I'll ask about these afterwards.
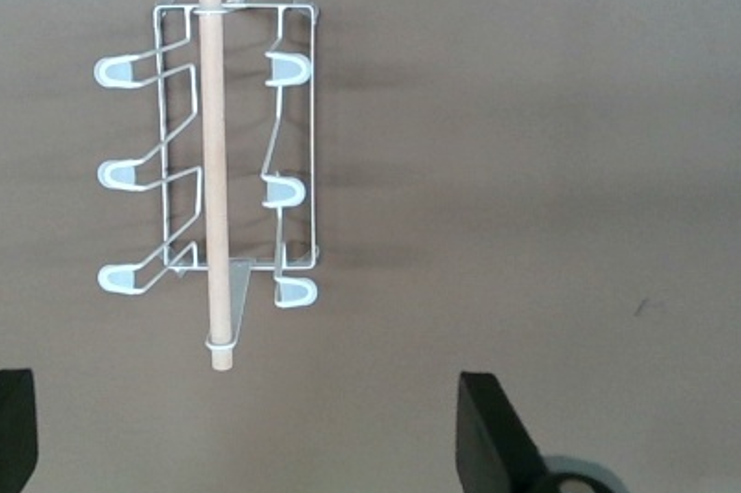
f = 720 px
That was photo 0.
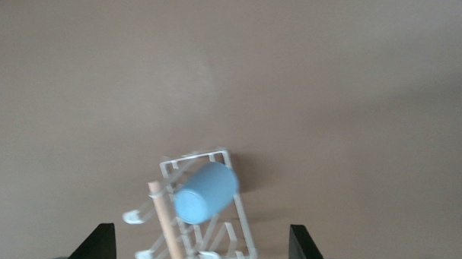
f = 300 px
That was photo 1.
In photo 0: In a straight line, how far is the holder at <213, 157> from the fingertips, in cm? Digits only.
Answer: 28.1
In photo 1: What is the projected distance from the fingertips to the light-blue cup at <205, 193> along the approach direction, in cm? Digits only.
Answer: 24.6
